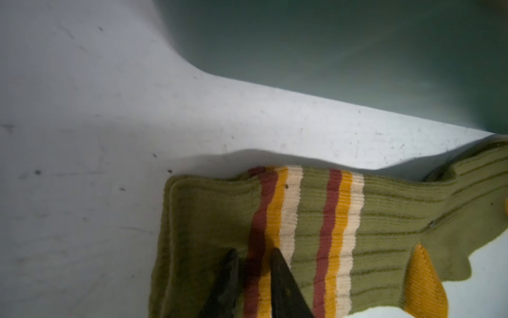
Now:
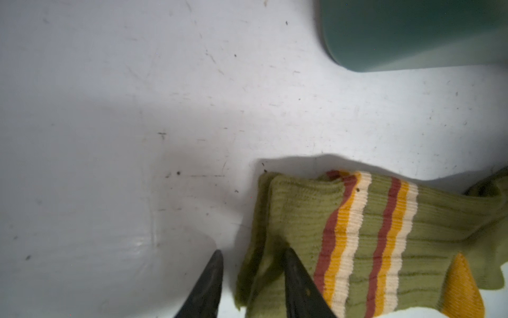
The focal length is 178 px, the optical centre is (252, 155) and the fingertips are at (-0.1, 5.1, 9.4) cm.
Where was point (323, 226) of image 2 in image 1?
[246, 231]
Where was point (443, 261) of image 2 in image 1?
[401, 254]
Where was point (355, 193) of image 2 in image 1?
[284, 190]
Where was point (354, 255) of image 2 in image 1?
[291, 259]
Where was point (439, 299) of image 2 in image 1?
[401, 296]
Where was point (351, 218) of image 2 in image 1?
[284, 218]
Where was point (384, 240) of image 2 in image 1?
[329, 239]
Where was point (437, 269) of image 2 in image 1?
[395, 264]
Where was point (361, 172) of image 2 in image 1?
[289, 167]
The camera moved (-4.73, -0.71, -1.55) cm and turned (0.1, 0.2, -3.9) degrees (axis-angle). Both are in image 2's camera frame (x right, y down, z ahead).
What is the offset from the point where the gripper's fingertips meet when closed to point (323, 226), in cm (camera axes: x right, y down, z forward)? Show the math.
In image 1: (246, 231)
Lens distortion: small
Corrected for the turn = (246, 231) rotated by (-0.1, -0.2, 3.9) degrees = (240, 231)
Shift in x = 240 - 323 = -83 px
Pixels from centre = 240 - 252 = -12 px
Depth = (focal length * move right - pixels from centre * move ahead) / shift = (178 * (-4.73) - (-12) * (-1.55)) / (-83) = (-841.94 - 18.6) / (-83) = -860.54 / (-83) = 10.4 cm
Right of the camera ≈ 4.1 cm
Down from the camera ≈ 3.9 cm
Offset = (right, down, depth) - fingertips = (4.1, 3.9, 10.4) - (-0.1, 5.1, 9.4) = (4.2, -1.2, 1.0) cm
Between the fingers? maybe
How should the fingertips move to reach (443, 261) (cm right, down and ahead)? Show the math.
In image 1: (401, 254)
Lens distortion: small
Corrected for the turn = (401, 254) rotated by (-0.1, -0.2, 3.9) degrees = (393, 264)
Shift in x = 393 - 443 = -50 px
Pixels from centre = 393 - 252 = 141 px
Depth = (focal length * move right - pixels from centre * move ahead) / shift = (178 * (-4.73) - 141 * (-1.55)) / (-50) = (-841.94 - (-218.55)) / (-50) = -623.39 / (-50) = 12.5 cm
Right of the camera ≈ 13.4 cm
Down from the camera ≈ 7.0 cm
Offset = (right, down, depth) - fingertips = (13.4, 7.0, 12.5) - (-0.1, 5.1, 9.4) = (13.5, 1.9, 3.1) cm
Between the fingers? no
